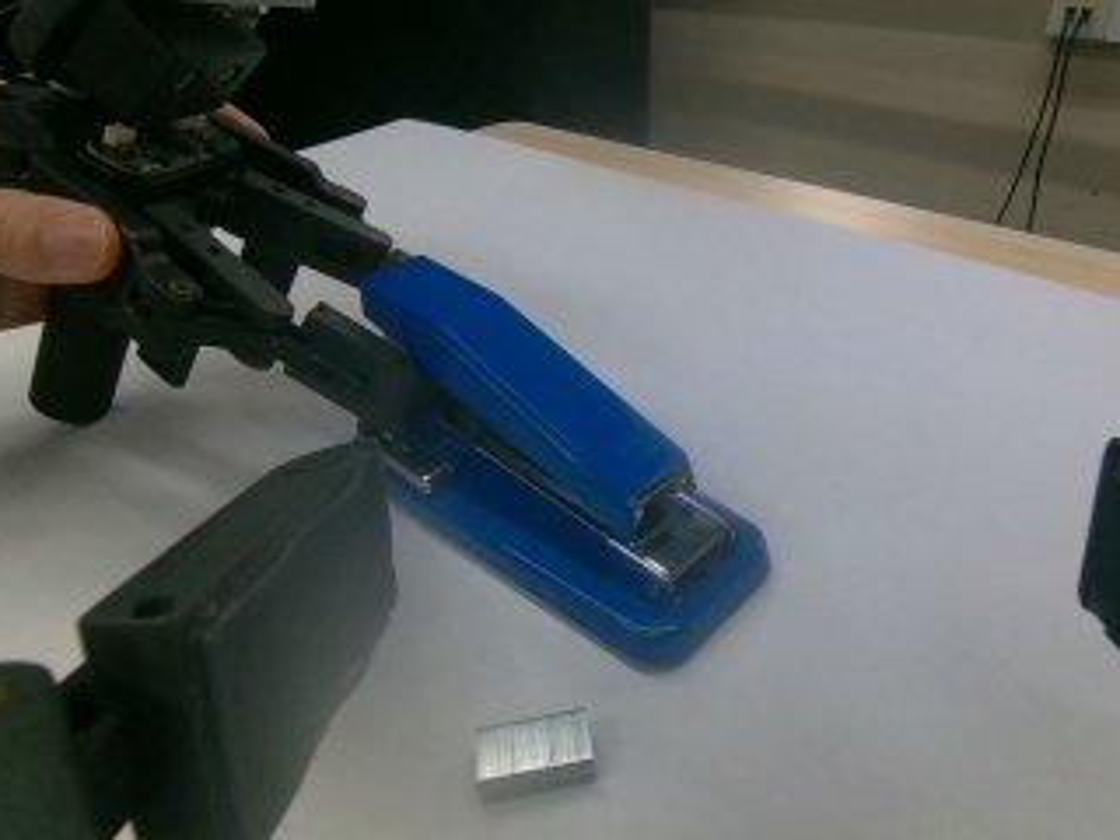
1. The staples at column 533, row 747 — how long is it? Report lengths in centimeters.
2.4 cm
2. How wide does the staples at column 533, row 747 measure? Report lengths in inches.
0.6 in
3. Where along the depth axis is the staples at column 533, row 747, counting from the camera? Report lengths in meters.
0.157 m
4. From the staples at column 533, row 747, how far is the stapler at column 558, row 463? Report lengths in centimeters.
6.4 cm
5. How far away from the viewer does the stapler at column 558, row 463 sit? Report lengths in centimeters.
18.7 cm
